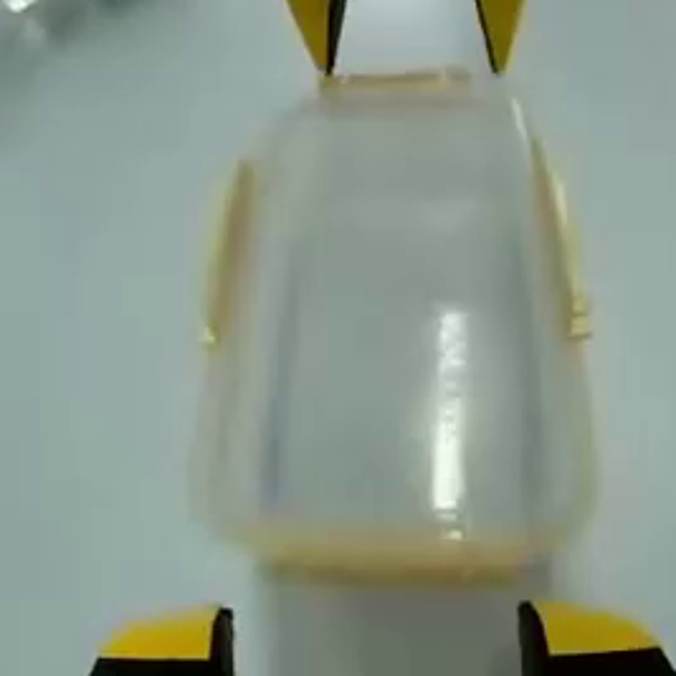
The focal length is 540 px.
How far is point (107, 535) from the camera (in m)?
0.206
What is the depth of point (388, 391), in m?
0.220
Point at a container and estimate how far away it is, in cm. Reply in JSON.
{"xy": [396, 434], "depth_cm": 21.2}
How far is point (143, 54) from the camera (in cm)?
37.3
